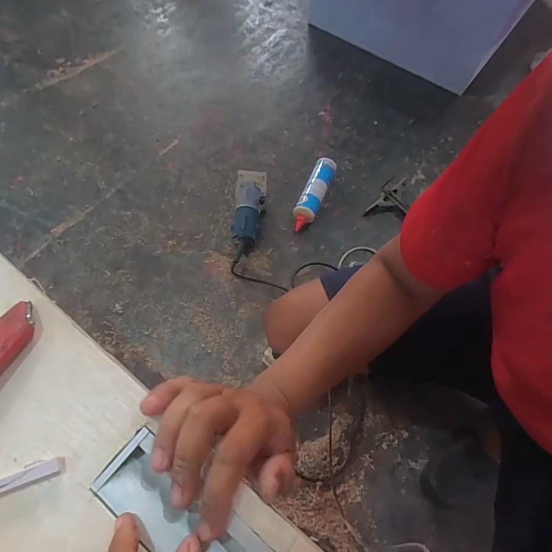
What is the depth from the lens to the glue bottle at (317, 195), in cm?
99.7
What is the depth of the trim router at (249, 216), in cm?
93.2
